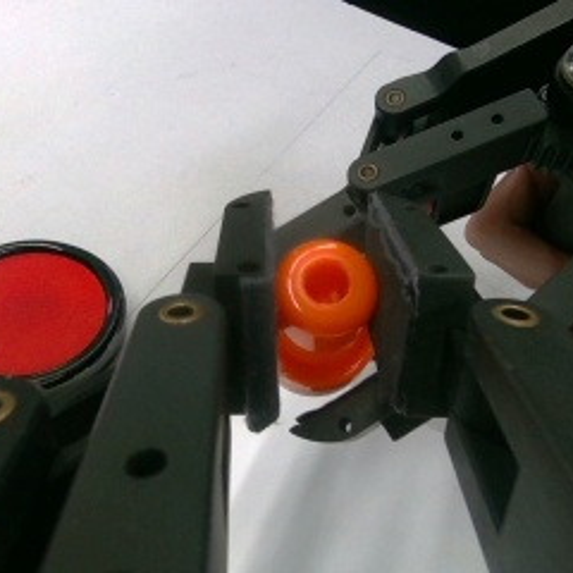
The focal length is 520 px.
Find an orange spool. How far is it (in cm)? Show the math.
Location: (328, 290)
Endpoints: (325, 239), (325, 390)
Span in pixels = 390 - 239 = 151 px
Physical span ≈ 3.0 cm
Distance from the camera = focal length * physical span / span in pixels = 520 * 3.0 / 151 = 10.3 cm
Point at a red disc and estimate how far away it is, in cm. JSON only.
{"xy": [25, 313], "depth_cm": 19.0}
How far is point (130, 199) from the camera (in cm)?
25.2
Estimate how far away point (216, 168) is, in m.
0.279
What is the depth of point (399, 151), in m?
0.133
